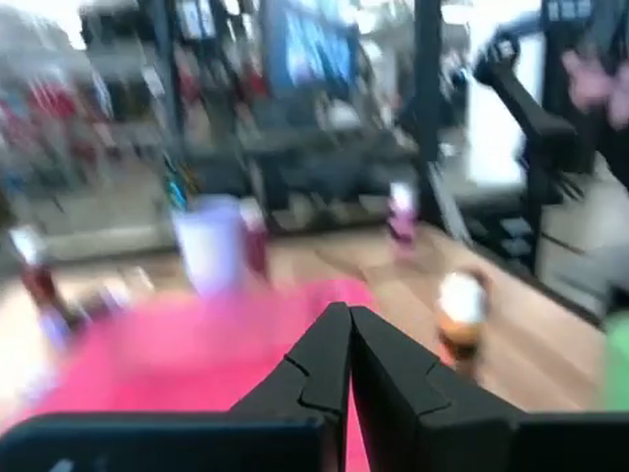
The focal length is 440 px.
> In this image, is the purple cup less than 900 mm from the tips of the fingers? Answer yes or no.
yes
